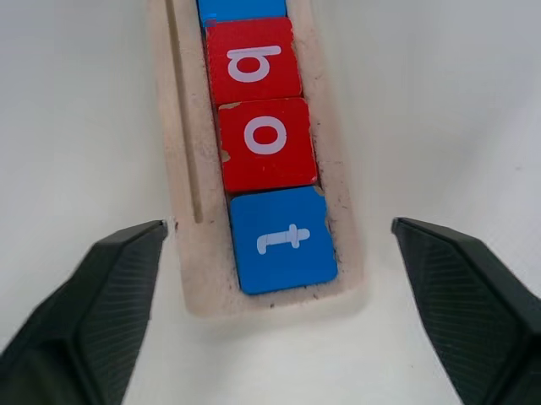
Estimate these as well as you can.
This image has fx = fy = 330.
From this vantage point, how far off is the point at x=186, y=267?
11.0 centimeters, roughly.
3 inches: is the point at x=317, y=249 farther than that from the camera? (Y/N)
Y
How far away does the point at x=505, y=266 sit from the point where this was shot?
That's 6.7 centimeters.
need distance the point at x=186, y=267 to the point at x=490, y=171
Roughly 11.6 centimeters in a straight line.
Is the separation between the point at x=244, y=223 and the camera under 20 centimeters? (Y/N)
Y
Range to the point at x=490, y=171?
12.4 centimeters.
